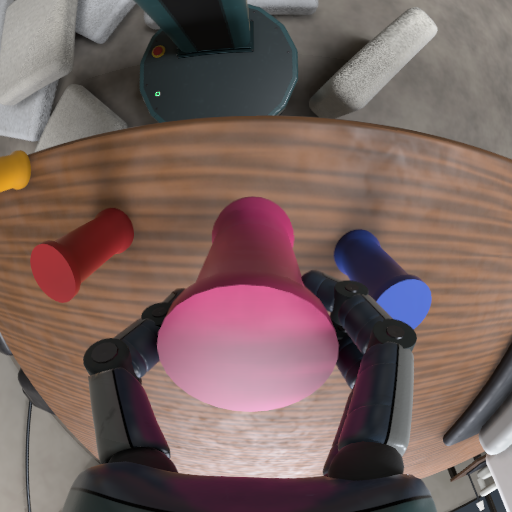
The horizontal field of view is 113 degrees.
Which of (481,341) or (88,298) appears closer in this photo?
(88,298)

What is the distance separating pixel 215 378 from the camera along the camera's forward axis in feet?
0.279

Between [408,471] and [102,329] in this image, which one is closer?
[102,329]

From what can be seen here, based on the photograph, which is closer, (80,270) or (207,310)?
(207,310)

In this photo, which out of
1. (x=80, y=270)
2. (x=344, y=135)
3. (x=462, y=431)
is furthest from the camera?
(x=462, y=431)

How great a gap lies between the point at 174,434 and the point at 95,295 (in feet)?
1.382

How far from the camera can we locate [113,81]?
847 mm

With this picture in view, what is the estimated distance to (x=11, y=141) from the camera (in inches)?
36.06

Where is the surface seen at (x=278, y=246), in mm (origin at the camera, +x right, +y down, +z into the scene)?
(10, -4, 119)

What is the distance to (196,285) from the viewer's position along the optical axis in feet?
0.251

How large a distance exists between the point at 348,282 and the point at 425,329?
38.7cm

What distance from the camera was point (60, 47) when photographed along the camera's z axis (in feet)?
1.850

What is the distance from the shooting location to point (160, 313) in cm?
9.4

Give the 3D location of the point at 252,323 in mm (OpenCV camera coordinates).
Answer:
(-1, 20, 75)

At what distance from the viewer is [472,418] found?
0.459 m

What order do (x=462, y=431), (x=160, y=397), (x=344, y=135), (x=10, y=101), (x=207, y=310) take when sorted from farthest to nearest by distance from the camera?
(x=10, y=101) > (x=462, y=431) > (x=160, y=397) > (x=344, y=135) > (x=207, y=310)

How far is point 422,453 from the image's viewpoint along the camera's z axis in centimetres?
62.7

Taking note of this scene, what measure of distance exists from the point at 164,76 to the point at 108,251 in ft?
2.338

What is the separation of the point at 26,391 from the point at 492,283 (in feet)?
8.885

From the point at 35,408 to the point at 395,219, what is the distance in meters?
3.694

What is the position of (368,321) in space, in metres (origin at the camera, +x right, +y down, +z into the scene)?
(0.036, 0.021, 0.077)

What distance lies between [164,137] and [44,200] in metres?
0.220

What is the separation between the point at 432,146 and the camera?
0.831 ft
